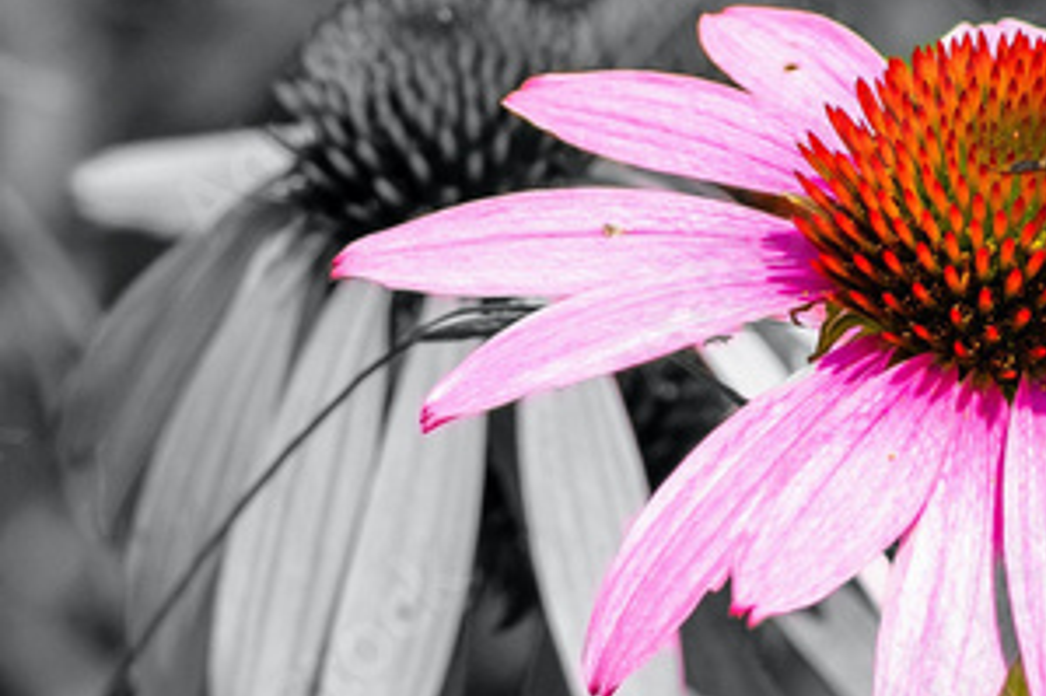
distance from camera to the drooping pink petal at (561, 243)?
0.283 m
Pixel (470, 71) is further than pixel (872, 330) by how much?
0.067 m
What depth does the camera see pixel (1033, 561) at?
0.262 m
